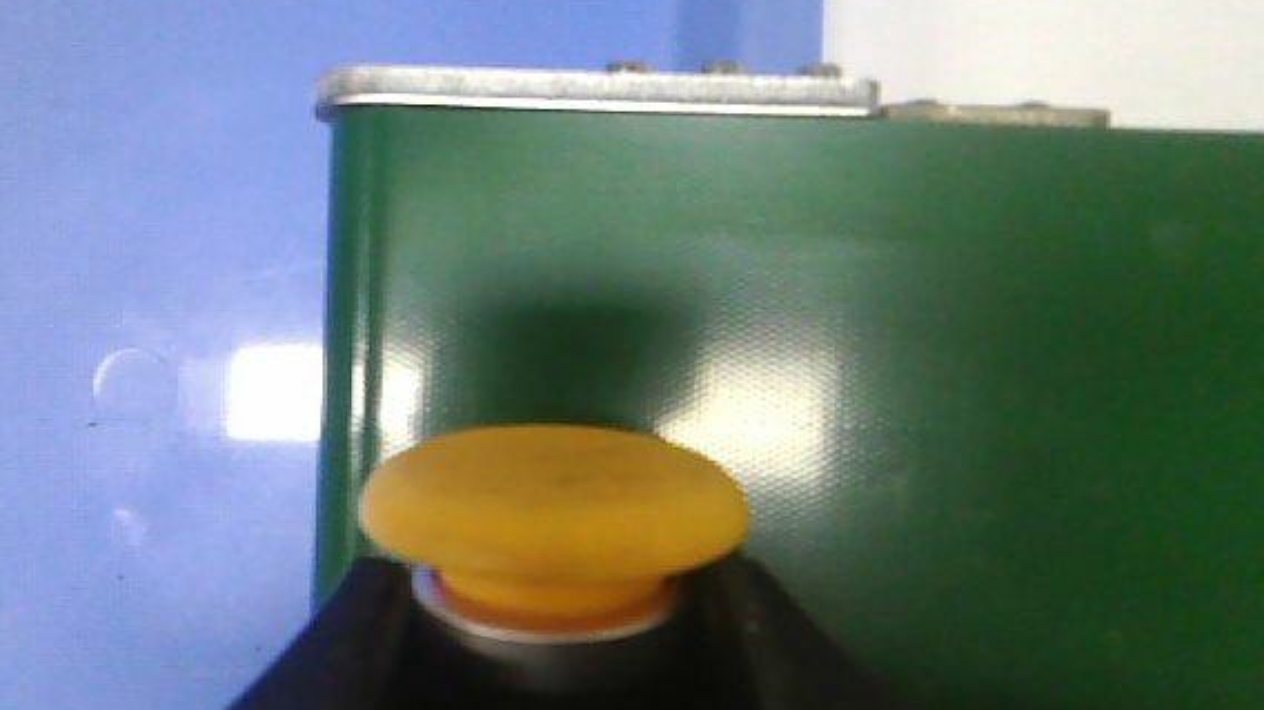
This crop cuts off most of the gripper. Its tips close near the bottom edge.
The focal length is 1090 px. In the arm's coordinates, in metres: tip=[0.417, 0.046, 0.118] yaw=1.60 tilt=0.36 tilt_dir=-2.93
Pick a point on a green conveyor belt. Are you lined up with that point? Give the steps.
Green conveyor belt: pixel (909, 459)
Spot straight below the gripper: (549, 701)
Gap right in the image ≈ 0.047 m
Gap up in the image ≈ 0.026 m
Image right, in the arm's axes = (cos(yaw), sin(yaw)) = (cos(1.60), sin(1.60)) = (-0.029, 1.000)
Image up, in the arm's axes = (-sin(yaw), cos(yaw)) = (-1.000, -0.029)
Move = gap right · image right + gap up · image up = 0.047 · (-0.029, 1.000) + 0.026 · (-1.000, -0.029) = (-0.027, 0.046) m
Target = tip + move = (0.417, 0.046) + (-0.027, 0.046) = (0.390, 0.092) m
Distance to move = √((-0.027)² + 0.046²) = 0.053 m
Lined up (within 0.02 m)? 0.053 ≥ 0.02, so no
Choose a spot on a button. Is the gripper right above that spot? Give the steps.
Button: pixel (553, 508)
Spot straight below the gripper: (549, 701)
Gap right in the image ≈ 0.001 m
Gap up in the image ≈ 0.021 m
Image right, in the arm's axes = (cos(yaw), sin(yaw)) = (cos(1.60), sin(1.60)) = (-0.029, 1.000)
Image up, in the arm's axes = (-sin(yaw), cos(yaw)) = (-1.000, -0.029)
Move = gap right · image right + gap up · image up = 0.001 · (-0.029, 1.000) + 0.021 · (-1.000, -0.029) = (-0.021, 0.000) m
Target = tip + move = (0.417, 0.046) + (-0.021, 0.000) = (0.396, 0.046) m
Distance to move = √((-0.021)² + 0.000²) = 0.021 m
Lined up (within 0.02 m)? 0.021 ≥ 0.02, so no
